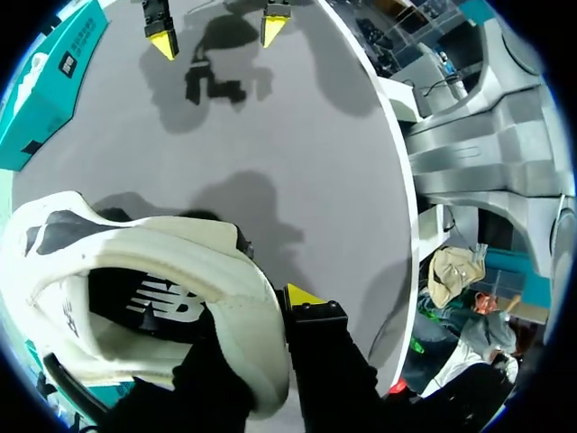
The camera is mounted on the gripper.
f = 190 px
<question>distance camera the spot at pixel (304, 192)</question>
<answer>Along the camera's viewing axis, the spot at pixel (304, 192) is 266 mm out.</answer>
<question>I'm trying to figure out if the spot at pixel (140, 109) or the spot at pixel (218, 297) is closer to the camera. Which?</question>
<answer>Comparing the spot at pixel (140, 109) with the spot at pixel (218, 297), the nearer to the camera is the spot at pixel (218, 297).</answer>
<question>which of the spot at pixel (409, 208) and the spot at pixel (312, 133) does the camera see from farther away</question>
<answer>Checking the spot at pixel (409, 208) against the spot at pixel (312, 133), the farther from the camera turns out to be the spot at pixel (409, 208).</answer>
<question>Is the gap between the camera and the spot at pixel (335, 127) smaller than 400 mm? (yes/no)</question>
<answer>Yes</answer>
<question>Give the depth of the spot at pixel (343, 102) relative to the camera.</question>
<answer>The photo places the spot at pixel (343, 102) at a depth of 281 mm.</answer>
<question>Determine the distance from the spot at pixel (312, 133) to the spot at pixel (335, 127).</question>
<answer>The distance from the spot at pixel (312, 133) to the spot at pixel (335, 127) is 46 mm.</answer>
